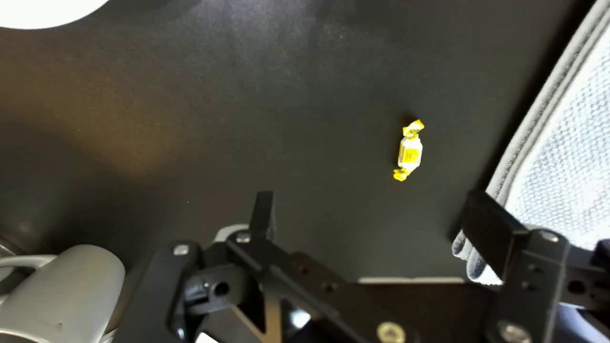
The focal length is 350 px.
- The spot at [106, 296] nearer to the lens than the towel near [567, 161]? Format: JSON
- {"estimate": false}
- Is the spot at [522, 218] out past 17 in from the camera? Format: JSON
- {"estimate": false}
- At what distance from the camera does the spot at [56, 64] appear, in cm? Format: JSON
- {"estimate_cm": 26.3}
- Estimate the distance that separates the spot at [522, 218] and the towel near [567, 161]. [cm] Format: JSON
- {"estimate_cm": 5.9}
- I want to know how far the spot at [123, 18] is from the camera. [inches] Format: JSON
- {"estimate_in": 9.6}
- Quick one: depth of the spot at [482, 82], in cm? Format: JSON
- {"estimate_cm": 25.6}
